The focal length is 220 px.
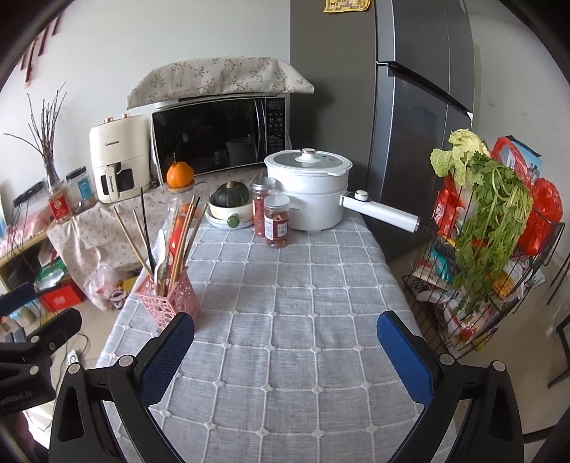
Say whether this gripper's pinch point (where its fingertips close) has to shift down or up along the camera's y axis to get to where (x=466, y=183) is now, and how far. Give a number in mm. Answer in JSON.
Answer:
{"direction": "up", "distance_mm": 160}

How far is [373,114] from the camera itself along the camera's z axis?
54.1 cm

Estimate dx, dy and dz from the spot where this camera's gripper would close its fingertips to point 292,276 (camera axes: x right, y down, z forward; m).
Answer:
(0.011, 0.017, 0.329)

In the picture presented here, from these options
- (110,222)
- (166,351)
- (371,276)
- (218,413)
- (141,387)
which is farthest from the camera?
(110,222)

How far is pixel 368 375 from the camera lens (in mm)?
276

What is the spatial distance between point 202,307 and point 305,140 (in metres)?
0.834

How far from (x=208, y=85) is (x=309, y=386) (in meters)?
0.753

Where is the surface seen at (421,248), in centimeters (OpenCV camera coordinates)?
(74.3, -1.5, 104.4)

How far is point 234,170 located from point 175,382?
68.5 centimetres

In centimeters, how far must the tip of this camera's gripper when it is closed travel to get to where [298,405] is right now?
21.1

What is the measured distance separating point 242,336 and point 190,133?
592 mm

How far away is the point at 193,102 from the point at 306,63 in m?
0.539

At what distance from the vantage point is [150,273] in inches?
12.44

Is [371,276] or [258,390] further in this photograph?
[371,276]

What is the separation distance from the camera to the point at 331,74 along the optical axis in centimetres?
60.6

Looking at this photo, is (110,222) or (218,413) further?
(110,222)

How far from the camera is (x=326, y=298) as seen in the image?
41.0cm

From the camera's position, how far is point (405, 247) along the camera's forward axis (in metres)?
0.946

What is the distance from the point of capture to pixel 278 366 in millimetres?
299

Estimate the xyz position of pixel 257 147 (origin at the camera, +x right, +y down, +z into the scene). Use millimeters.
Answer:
(-99, -356, 692)

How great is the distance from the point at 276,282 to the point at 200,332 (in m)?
0.180

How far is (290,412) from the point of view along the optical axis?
23.8cm

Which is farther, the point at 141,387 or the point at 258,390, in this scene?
the point at 258,390

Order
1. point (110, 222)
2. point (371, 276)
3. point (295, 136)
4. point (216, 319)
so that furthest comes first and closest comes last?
point (295, 136), point (110, 222), point (371, 276), point (216, 319)

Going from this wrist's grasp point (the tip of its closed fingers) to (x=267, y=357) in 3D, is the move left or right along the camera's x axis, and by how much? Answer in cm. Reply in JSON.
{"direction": "left", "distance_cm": 3.1}

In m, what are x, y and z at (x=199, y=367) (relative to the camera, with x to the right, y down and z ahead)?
(-0.136, 0.182, 0.289)

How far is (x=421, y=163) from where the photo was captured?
0.672 metres
